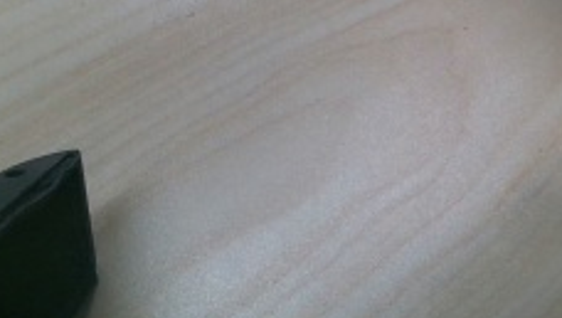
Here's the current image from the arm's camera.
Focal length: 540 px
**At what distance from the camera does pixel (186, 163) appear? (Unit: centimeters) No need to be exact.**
Around 12 cm.

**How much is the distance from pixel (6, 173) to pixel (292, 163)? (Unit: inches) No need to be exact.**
Somewhere around 2 in.

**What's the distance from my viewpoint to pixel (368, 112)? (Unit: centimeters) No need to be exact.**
Estimated at 12 cm.

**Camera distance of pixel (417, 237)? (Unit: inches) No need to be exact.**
Close to 4 in.

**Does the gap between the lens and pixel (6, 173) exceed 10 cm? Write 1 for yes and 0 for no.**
0

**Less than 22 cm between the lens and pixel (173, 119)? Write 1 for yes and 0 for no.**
1

